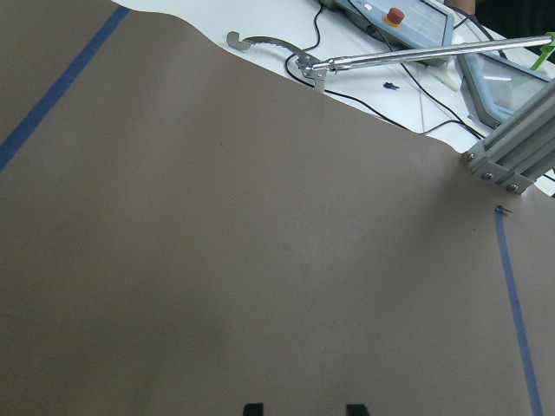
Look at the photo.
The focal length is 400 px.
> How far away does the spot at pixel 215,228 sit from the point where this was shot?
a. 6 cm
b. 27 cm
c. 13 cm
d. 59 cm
b
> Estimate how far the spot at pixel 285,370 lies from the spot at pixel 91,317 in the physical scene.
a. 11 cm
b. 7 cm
a
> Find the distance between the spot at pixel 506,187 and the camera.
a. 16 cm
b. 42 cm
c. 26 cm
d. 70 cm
b
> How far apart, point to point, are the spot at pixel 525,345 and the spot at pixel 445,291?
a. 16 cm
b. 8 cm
b
